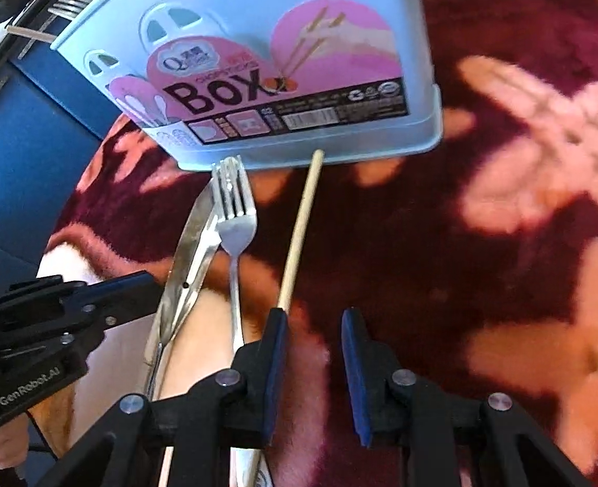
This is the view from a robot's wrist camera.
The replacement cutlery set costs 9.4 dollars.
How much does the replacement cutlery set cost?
The replacement cutlery set costs 9.4 dollars.
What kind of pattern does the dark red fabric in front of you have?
Large orange flower-like shapes
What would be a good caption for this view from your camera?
A robot gripper reaches toward utensils lying on a patterned blanket beside a light blue box.
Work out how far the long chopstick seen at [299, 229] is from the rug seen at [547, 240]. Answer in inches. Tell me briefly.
I'd say 4.6 inches.
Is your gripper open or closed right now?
My gripper is open, with a gap between its two jaws.
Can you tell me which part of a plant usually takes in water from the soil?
The roots usually take in water from the soil.
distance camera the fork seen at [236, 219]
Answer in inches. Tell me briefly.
Roughly 6.9 inches from the viewpoint.
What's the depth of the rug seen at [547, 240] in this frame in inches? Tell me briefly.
Approximately 4.3 inches.
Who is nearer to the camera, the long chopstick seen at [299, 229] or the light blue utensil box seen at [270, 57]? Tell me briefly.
The light blue utensil box is the nearer one.
